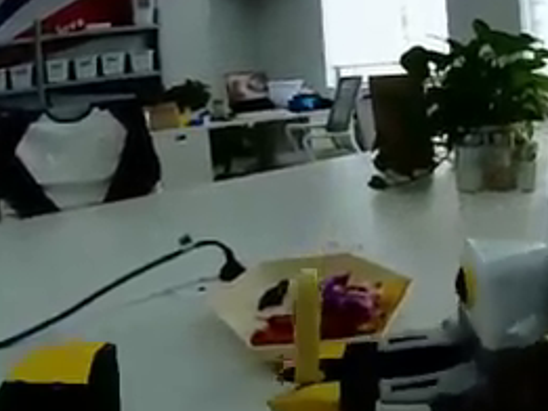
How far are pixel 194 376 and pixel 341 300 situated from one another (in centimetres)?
15.7

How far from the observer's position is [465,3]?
245.4 centimetres

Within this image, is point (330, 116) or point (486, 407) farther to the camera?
point (330, 116)

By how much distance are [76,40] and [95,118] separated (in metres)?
3.966

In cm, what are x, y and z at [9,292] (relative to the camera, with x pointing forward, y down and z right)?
(57.0, 14.0, -40.0)

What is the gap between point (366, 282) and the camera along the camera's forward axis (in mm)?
502

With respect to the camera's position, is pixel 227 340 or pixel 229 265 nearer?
pixel 227 340

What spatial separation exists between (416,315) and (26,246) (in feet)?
2.347

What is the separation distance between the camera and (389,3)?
10.433 feet

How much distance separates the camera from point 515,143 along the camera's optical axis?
0.813 m

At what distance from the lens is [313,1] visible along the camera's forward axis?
4.052 metres

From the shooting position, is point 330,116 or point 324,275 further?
point 330,116

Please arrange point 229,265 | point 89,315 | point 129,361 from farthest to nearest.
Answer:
1. point 229,265
2. point 89,315
3. point 129,361

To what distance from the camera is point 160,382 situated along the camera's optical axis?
14.86 inches

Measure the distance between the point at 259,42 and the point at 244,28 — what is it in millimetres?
262

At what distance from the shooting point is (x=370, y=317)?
0.403m

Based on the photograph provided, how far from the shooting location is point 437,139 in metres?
1.042

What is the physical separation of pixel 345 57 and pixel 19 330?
3.822 metres

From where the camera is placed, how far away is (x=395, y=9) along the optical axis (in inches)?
123.21

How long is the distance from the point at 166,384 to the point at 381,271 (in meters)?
0.267

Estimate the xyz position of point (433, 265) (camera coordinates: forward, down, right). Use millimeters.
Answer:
(553, 83, 208)

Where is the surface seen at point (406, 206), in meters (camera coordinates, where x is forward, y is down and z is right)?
(0.805, 0.004, 0.248)

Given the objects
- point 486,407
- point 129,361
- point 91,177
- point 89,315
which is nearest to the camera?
point 486,407
